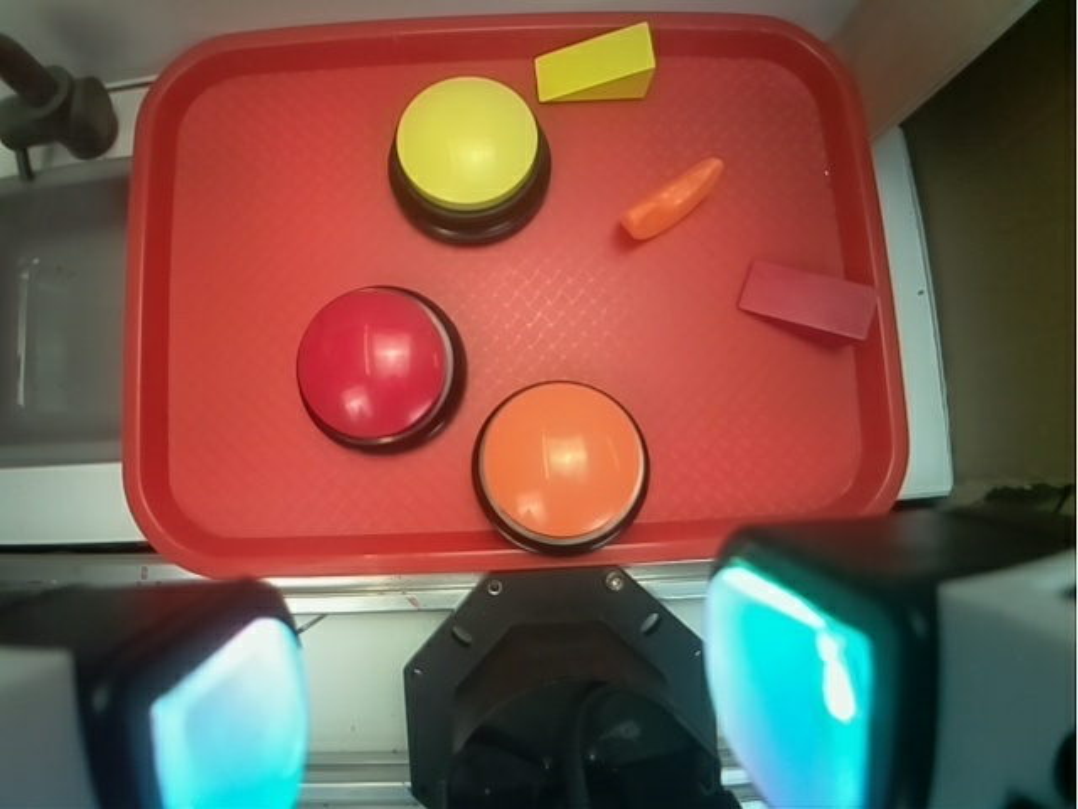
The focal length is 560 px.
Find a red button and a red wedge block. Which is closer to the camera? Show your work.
Red button: at (379, 364), depth ≈ 26.0 cm
Red wedge block: at (811, 300), depth ≈ 28.7 cm
Compare the depths: 26.0 < 28.7
Closer: red button
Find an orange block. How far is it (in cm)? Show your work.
Location: (674, 199)
Edges: (627, 232), (723, 170)
Span in pixels = sqrt((723 - 627)^2 + (232 - 170)^2) = 114 px
Actual span ≈ 6.0 cm
Depth = focal length * actual span / span in pixels = 560 * 6.0 / 114 = 29.5 cm
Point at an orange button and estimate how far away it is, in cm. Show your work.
Location: (558, 462)
Edges: (475, 459), (648, 472)
Span in pixels = sqrt((648 - 475)^2 + (472 - 459)^2) = 173 px
Actual span ≈ 7.9 cm
Depth = focal length * actual span / span in pixels = 560 * 7.9 / 173 = 25.6 cm
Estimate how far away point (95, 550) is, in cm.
29.0
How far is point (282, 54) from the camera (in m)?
0.303
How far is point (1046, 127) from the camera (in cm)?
22.2
